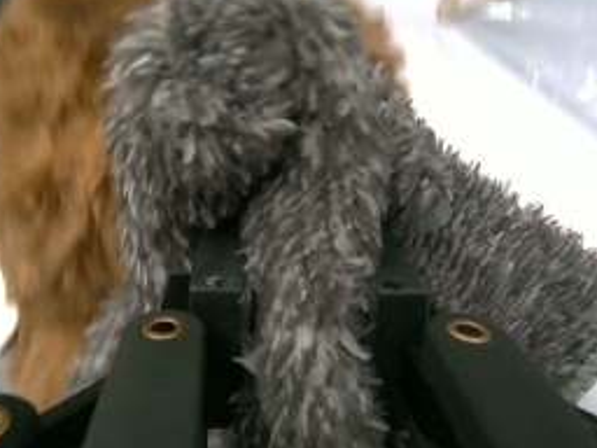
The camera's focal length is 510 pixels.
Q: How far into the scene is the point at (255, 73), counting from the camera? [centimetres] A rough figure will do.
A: 9 cm
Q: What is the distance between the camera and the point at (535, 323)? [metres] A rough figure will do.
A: 0.12 m
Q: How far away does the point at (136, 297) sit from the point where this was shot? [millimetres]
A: 94 mm
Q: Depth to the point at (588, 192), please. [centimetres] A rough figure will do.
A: 24 cm
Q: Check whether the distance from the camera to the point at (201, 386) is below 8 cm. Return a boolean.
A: True
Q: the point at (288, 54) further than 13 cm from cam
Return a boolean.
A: False
